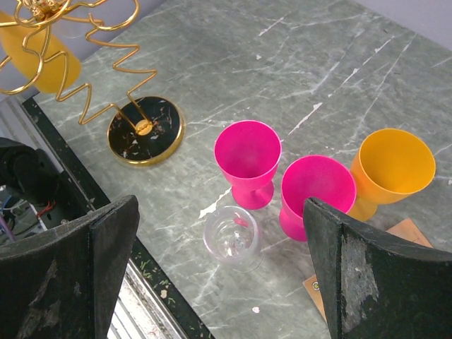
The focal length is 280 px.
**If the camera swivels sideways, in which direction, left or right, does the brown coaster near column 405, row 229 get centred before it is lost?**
right

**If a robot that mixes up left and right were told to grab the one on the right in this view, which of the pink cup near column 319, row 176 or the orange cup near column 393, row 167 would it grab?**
the pink cup

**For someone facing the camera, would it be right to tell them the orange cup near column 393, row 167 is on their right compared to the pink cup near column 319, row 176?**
no

